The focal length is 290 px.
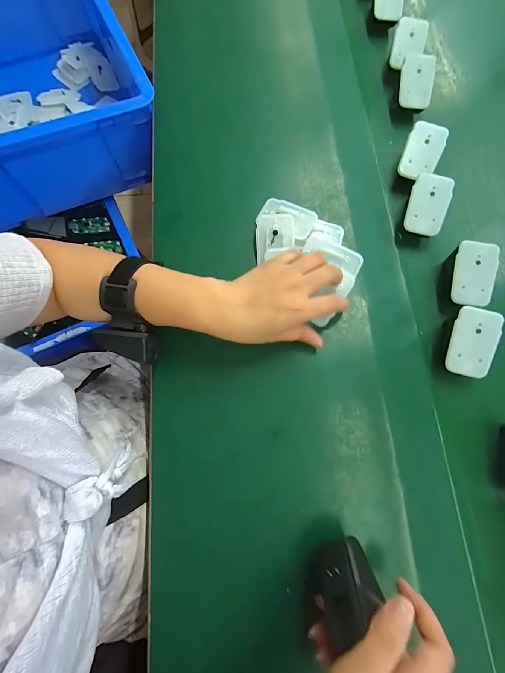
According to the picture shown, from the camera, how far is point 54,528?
0.201 meters

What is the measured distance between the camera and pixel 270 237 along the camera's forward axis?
34.4cm

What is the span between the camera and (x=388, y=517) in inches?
11.06

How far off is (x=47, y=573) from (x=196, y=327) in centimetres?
19.9

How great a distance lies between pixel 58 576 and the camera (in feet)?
0.625

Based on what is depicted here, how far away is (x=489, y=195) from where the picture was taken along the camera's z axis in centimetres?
37.8

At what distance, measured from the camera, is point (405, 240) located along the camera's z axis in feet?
1.198

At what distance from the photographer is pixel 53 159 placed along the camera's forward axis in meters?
0.421

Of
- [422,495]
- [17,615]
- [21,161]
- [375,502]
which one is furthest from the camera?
[422,495]

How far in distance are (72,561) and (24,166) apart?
497mm

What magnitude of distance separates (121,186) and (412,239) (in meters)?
0.467

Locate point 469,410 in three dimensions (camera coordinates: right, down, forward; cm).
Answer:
(23.3, 8.0, 31.3)

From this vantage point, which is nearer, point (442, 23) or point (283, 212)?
point (283, 212)

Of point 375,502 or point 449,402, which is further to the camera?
point 449,402

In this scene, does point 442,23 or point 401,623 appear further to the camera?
point 442,23

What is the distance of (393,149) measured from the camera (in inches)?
15.57

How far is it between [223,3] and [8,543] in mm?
715

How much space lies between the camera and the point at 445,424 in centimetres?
31.8

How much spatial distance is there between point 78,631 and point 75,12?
2.855 ft

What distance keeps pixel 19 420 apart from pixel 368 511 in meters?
0.308

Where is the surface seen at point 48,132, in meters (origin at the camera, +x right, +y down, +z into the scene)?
(-0.266, -0.265, 0.379)

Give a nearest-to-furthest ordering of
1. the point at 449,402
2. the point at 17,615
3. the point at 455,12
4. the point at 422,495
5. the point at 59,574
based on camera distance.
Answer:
the point at 17,615 < the point at 59,574 < the point at 449,402 < the point at 422,495 < the point at 455,12

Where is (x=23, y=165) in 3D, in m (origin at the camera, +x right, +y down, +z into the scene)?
(-0.326, -0.243, 0.415)
